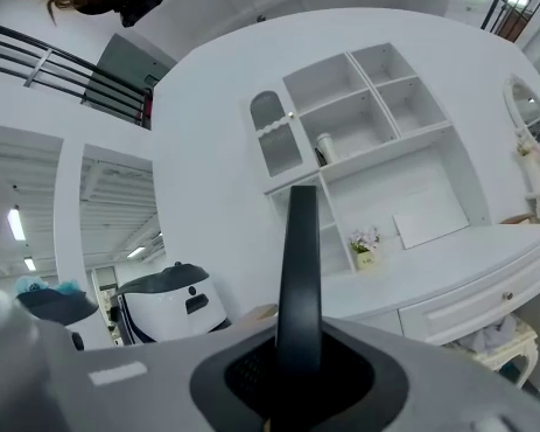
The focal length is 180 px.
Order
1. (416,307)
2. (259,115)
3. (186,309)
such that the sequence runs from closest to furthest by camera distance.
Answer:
1. (416,307)
2. (186,309)
3. (259,115)

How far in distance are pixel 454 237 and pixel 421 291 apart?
0.533 metres

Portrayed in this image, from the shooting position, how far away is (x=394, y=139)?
64.6cm

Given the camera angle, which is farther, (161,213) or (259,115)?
(161,213)

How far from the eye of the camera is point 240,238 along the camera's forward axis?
123.4 centimetres

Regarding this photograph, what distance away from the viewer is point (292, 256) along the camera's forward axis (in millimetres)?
79

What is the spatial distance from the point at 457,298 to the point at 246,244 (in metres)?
1.135

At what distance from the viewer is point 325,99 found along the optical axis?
0.993 meters

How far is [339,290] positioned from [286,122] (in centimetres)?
81.7

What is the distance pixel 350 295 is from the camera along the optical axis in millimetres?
469

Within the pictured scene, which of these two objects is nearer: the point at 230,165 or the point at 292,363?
the point at 292,363

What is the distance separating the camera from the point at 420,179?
737 millimetres

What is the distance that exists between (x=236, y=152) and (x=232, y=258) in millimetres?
777

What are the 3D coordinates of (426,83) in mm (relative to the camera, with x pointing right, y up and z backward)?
(715, 685, -541)

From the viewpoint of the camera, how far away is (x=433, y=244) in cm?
58.6

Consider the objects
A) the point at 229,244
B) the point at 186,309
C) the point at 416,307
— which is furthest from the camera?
the point at 229,244

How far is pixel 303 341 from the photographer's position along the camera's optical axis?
6.1cm

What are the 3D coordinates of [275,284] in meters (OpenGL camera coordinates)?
(0.028, -0.437, -1.085)

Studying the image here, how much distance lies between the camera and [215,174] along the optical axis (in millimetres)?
1396

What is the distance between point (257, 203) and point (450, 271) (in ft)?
3.515

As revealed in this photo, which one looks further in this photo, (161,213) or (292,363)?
(161,213)

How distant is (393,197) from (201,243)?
141.8cm

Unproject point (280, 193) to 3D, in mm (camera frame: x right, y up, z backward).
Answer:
(50, 114, -879)
